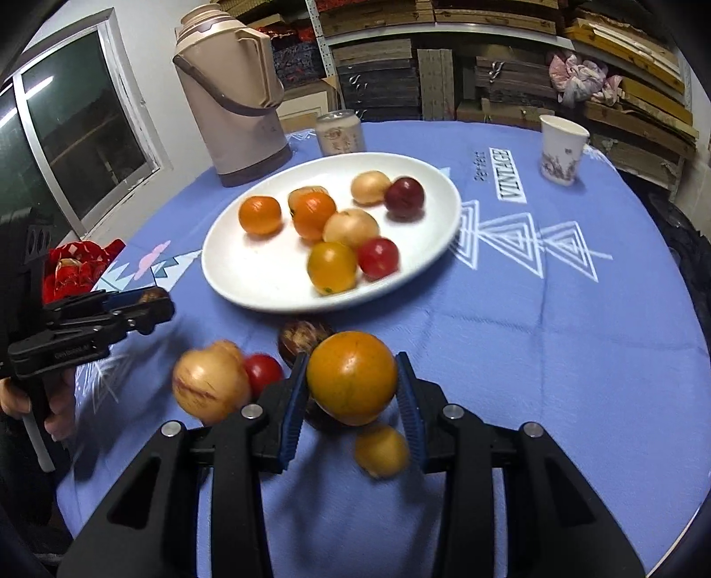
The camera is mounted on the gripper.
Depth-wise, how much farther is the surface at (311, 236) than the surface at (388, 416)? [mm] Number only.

95

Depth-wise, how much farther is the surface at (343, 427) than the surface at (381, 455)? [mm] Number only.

34

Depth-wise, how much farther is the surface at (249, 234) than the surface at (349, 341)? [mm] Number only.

181

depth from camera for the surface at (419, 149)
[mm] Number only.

384

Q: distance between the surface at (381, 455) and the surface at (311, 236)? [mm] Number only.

188

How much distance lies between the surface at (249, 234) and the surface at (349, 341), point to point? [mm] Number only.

231

